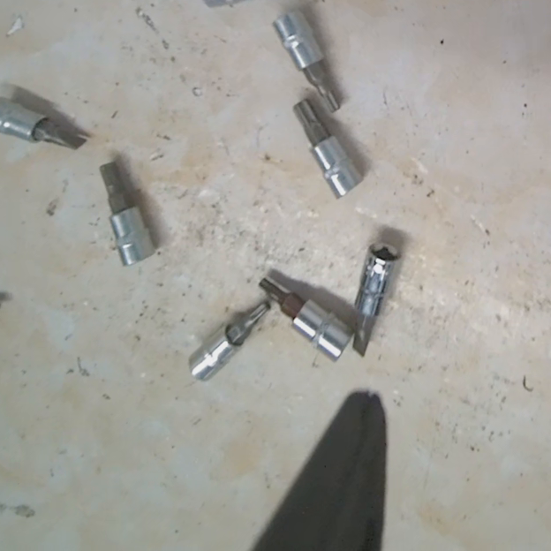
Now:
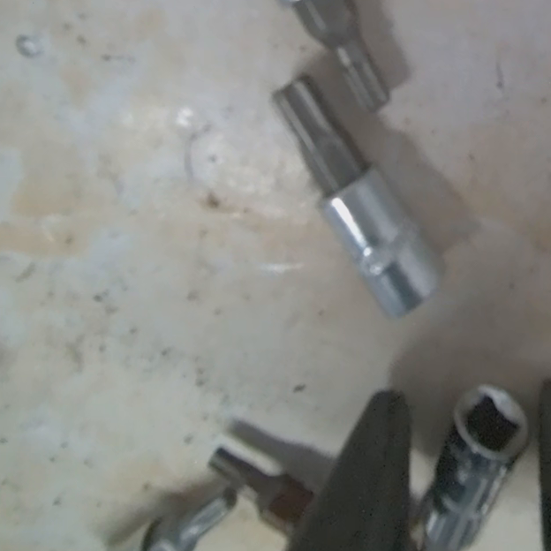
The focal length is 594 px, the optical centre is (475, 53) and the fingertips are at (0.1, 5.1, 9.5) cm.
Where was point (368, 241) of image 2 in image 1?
[329, 163]
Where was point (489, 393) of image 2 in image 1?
[385, 245]
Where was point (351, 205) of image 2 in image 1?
[322, 149]
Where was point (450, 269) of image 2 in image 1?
[366, 182]
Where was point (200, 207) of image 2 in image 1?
[261, 160]
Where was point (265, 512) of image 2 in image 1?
[283, 314]
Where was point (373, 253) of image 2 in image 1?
[331, 169]
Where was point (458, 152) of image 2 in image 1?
[369, 131]
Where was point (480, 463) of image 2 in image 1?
[380, 272]
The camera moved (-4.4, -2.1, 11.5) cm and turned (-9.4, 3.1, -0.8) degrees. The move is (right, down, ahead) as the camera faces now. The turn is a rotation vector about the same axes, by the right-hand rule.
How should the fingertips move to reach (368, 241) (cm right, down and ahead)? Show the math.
In image 1: (329, 163)
Lens distortion: small
With the camera's turn undone = (329, 163) rotated by (9.4, -3.1, 0.8) degrees = (296, 63)
Disparity in y = 63 - 241 = -178 px
Pixels from centre = 63 - 53 = 10 px
Depth = (focal length · move down - pixels from centre · move ahead) / disparity = (594 · (-2.1) - 10 · 11.5) / (-178) = (-1247.4 - 115) / (-178) = -1362.4 / (-178) = 7.7 cm
Right of the camera ≈ -1.4 cm
Down from the camera ≈ 2.2 cm
From the fingertips = (right, down, depth) - fingertips = (-1.4, 2.2, 7.7) - (0.1, 5.1, 9.5) = (-1.5, -2.9, -1.8) cm
Would the fingertips close on that exact spot? no
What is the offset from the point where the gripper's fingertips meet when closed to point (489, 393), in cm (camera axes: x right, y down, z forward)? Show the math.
In image 1: (385, 245)
Lens distortion: small
With the camera's turn undone = (385, 245) rotated by (9.4, -3.1, 0.8) degrees = (354, 142)
Disparity in y = 142 - 393 = -251 px
Pixels from centre = 142 - 53 = 89 px
Depth = (focal length · move down - pixels from centre · move ahead) / disparity = (594 · (-2.1) - 89 · 11.5) / (-251) = (-1247.4 - 1023.5) / (-251) = -2270.9 / (-251) = 9.0 cm
Right of the camera ≈ 0.2 cm
Down from the camera ≈ 4.8 cm
From the fingertips = (right, down, depth) - fingertips = (0.2, 4.8, 9.0) - (0.1, 5.1, 9.5) = (0.1, -0.3, -0.5) cm
Would the fingertips close on that exact spot? yes
